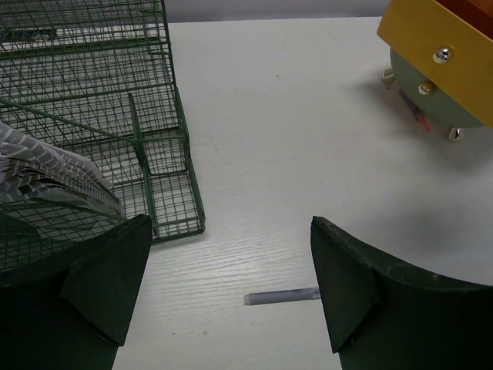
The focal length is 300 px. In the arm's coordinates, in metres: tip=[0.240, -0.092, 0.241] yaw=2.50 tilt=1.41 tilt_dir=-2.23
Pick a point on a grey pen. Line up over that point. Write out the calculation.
Grey pen: pixel (306, 293)
Going straight down, the gripper lands at: (216, 303)
Error right in the image: about 0.108 m
Error up in the image: about 0.014 m
Image right, in the arm's axes = (cos(yaw), sin(yaw)) = (cos(2.50), sin(2.50)) = (-0.801, 0.598)
Image up, in the arm's axes = (-sin(yaw), cos(yaw)) = (-0.598, -0.801)
Move = error right * image right + error up * image up = 0.108 * (-0.801, 0.598) + 0.014 * (-0.598, -0.801) = (-0.095, 0.053) m
Target = tip + move = (0.240, -0.092) + (-0.095, 0.053) = (0.145, -0.039) m
Length of the move = sqrt((-0.095)^2 + 0.053^2) = 0.109 m
Lined up already (within 0.02 m)? 0.109 >= 0.02, so no
